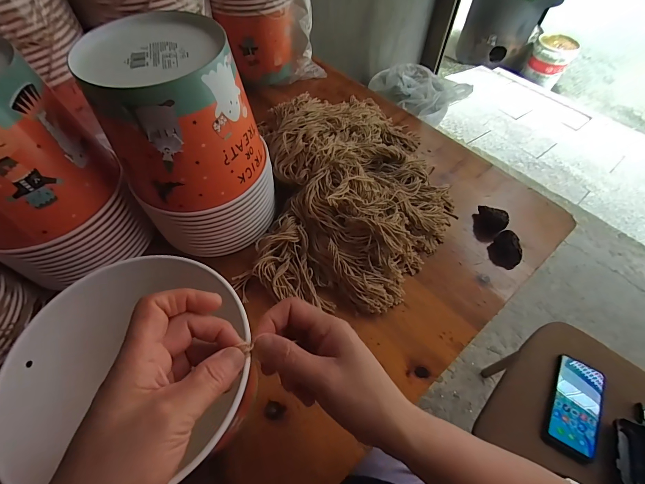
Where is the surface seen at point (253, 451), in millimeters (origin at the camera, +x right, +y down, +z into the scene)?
(-66, 200, 303)

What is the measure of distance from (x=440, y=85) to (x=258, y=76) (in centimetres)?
80.3

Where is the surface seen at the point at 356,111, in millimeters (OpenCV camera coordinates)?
(53, -206, 500)

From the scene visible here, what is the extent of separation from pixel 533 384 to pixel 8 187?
2.650 ft

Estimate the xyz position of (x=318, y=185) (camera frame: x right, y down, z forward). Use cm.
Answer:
(-0.5, -7.3, 40.5)

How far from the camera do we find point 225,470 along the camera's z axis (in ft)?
0.97

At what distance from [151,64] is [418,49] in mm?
1375

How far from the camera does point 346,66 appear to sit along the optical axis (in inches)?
43.81

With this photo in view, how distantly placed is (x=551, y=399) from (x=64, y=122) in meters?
0.82

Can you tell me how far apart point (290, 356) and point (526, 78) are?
286.8 cm

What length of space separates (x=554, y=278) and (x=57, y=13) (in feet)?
4.74

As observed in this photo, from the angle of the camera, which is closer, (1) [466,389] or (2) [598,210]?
(1) [466,389]

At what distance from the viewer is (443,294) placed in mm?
390

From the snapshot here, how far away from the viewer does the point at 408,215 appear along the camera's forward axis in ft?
1.34

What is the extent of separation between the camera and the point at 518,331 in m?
1.05

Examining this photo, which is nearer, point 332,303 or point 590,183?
point 332,303

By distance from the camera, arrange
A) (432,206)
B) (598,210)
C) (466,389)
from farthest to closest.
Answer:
(598,210) → (466,389) → (432,206)

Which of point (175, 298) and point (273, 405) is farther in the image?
point (273, 405)

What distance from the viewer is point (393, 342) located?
1.166ft

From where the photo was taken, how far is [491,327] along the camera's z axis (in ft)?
3.54

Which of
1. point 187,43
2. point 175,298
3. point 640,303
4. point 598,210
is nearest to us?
point 175,298

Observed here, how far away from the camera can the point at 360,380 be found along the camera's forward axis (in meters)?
0.21

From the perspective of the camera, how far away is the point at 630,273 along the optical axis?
1146 mm
